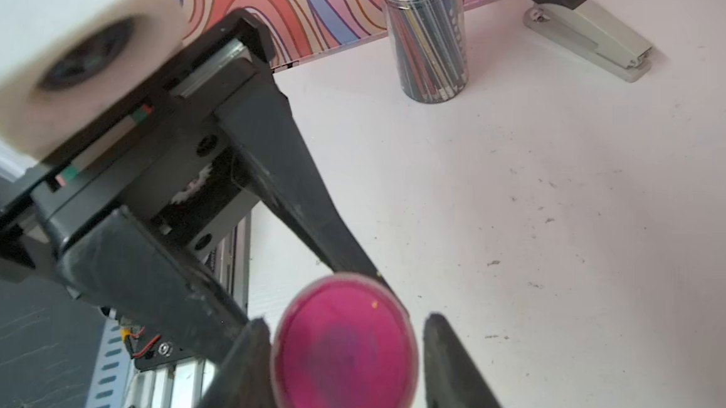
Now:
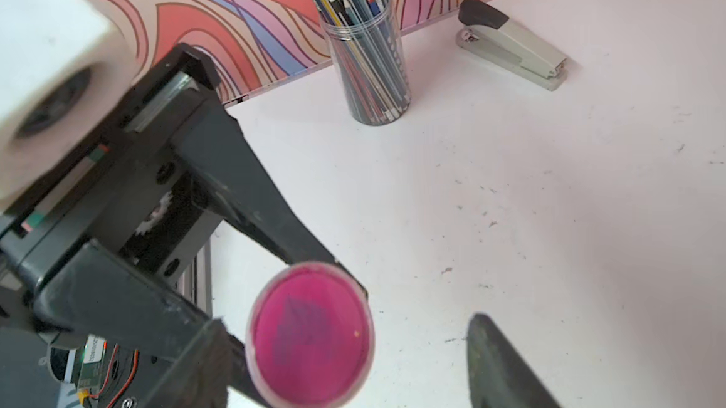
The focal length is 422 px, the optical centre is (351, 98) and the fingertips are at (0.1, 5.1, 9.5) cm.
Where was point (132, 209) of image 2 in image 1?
[169, 178]
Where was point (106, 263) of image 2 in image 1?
[133, 234]
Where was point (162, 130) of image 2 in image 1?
[209, 99]
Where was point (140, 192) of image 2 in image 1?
[179, 162]
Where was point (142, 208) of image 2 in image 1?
[179, 177]
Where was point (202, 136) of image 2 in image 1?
[249, 113]
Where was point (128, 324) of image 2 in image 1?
[149, 303]
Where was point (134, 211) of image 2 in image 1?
[171, 180]
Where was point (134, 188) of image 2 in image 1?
[173, 157]
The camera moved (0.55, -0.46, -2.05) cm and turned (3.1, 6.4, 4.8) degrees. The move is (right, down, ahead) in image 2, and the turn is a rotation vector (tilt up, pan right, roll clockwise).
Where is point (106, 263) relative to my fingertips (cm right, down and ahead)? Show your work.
Match in image 1: (133, 234)
Lens distortion: small
With the camera's turn undone = (133, 234) rotated by (-3.1, -6.4, -4.8) degrees = (78, 291)
Parallax in x = 78 − 106 = -28 px
Pixels from centre = 78 − 351 = -273 px
Depth = (focal length × move right − pixels from centre × move ahead) / parallax = (422 × 0.55 − (-273) × (-2.05)) / (-28) = (232.1 − 559.65) / (-28) = -327.55 / (-28) = 11.7 cm
Right of the camera ≈ -6.8 cm
Down from the camera ≈ 4.3 cm
Offset = (right, down, depth) − fingertips = (-6.8, 4.3, 11.7) − (0.1, 5.1, 9.5) = (-6.9, -0.8, 2.2) cm
Between the fingers? no
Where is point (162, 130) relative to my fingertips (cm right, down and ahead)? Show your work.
Match in image 1: (209, 99)
Lens distortion: small, but non-square pixels can throw off triangulation
Estimated depth ≈ 14.5 cm
Right of the camera = (x − centre x) × depth / focal length = (162 − 351) × 14.5 / 422 = -6.5 cm
Down from the camera = (y − centre y) × depth / focal length = (130 − 98) × 14.5 / 422 = 1.1 cm
Offset = (right, down, depth) − fingertips = (-6.5, 1.1, 14.5) − (0.1, 5.1, 9.5) = (-6.6, -4.0, 5.0) cm
Between the fingers? no
